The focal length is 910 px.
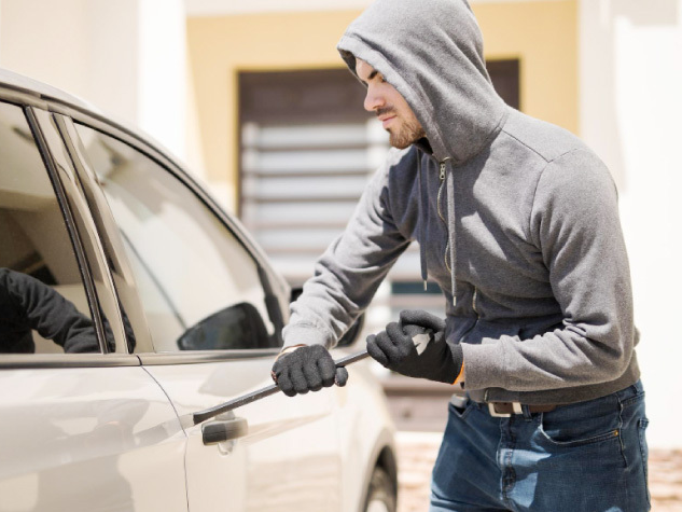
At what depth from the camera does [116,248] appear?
72.0 inches

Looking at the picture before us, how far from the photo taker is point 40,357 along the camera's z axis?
1.48 metres

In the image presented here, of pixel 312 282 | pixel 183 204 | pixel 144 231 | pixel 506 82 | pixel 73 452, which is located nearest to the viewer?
pixel 73 452

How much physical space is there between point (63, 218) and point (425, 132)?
828mm

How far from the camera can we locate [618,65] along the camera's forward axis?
6.26 meters

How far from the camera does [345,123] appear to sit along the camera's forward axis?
7.21 metres

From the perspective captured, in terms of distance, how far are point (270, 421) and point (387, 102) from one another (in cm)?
80

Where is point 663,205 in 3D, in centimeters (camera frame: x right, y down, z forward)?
(217, -34, 618)

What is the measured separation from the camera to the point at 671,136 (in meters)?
6.18

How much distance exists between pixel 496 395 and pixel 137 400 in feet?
2.56

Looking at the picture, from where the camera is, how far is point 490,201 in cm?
199

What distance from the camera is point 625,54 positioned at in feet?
20.5

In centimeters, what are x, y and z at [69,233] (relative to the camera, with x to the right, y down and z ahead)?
(-52, -4, 174)

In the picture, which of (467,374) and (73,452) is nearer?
(73,452)

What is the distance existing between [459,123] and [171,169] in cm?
76

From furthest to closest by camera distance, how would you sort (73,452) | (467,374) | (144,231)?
1. (144,231)
2. (467,374)
3. (73,452)

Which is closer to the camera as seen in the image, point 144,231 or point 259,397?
point 259,397

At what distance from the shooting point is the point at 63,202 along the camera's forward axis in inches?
68.3

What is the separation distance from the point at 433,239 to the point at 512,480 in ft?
1.86

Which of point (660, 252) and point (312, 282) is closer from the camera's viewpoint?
point (312, 282)

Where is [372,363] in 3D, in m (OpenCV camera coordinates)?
(0.25, 0.87, 7.36)

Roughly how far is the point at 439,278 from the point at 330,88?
5.16 metres

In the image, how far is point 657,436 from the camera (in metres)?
6.15
